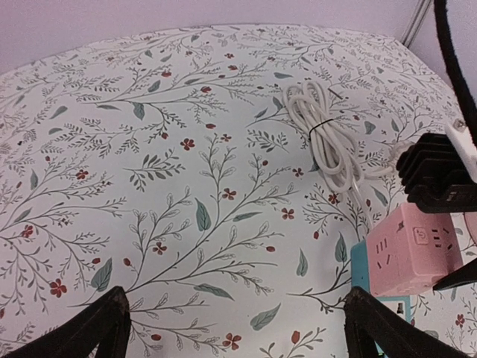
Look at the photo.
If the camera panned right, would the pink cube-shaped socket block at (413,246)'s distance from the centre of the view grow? No.
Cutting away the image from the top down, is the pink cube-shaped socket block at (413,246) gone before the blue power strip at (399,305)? Yes.
